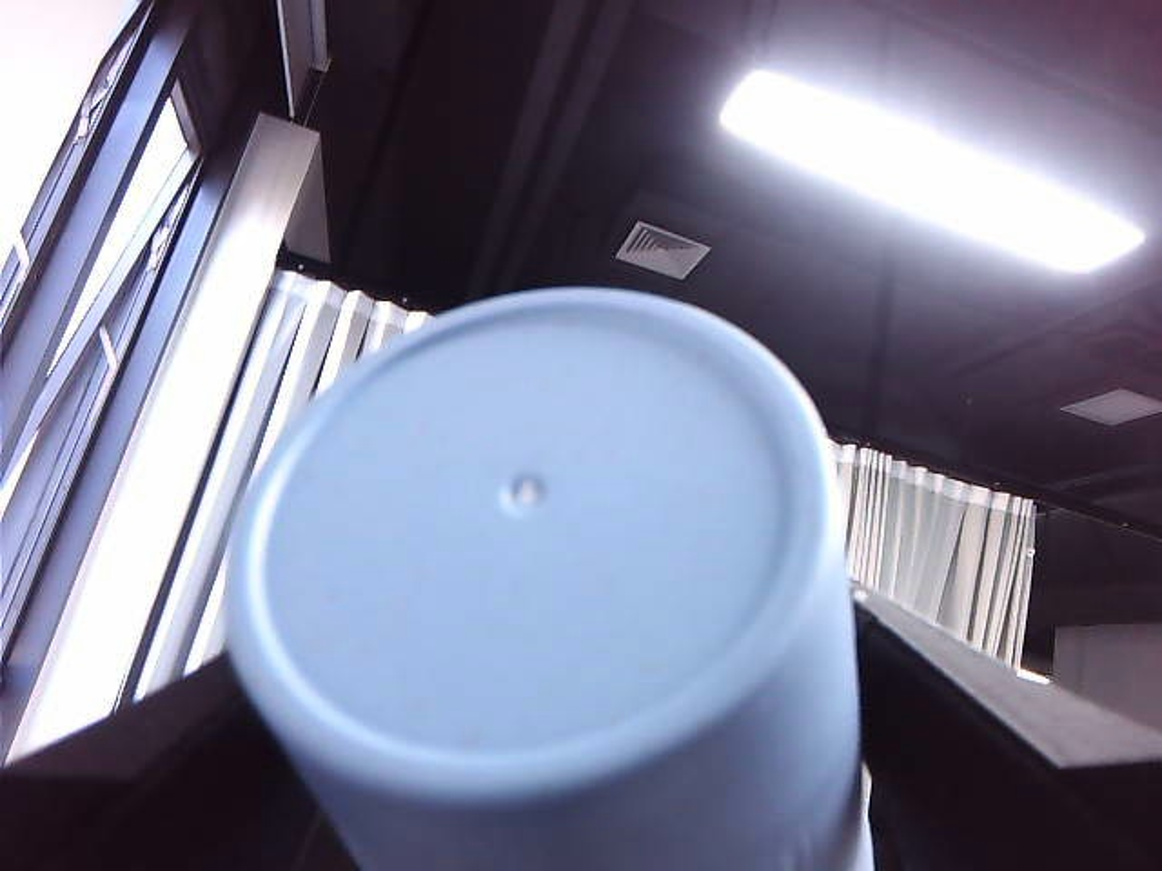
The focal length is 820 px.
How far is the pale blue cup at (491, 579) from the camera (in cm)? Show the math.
Real size ~ 6.2 cm
Endpoints: (227, 579), (846, 579)
Size in pixels = 846 - 227 = 619 px
Distance = focal length * real size / size in pixels = 820 * 6.2 / 619 = 8.2 cm
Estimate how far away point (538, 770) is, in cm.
6.8
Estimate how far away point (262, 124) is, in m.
2.674
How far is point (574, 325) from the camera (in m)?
0.097
